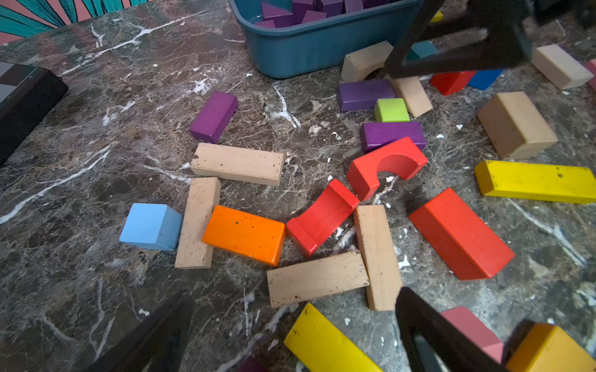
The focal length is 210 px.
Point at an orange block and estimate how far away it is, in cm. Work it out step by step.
Position in the image: (245, 233)
Endpoints: (209, 221), (282, 246)
Size in pixels = √((282 − 209)² + (246 − 221)²) = 77 px
Real size ≈ 6.1 cm
Distance from the camera = focal length × real size / size in pixels = 210 × 6.1 / 77 = 16.6 cm
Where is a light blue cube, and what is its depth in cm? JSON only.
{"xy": [150, 225], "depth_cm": 16.3}
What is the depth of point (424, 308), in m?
0.078
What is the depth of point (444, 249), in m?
0.168
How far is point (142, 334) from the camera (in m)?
0.067
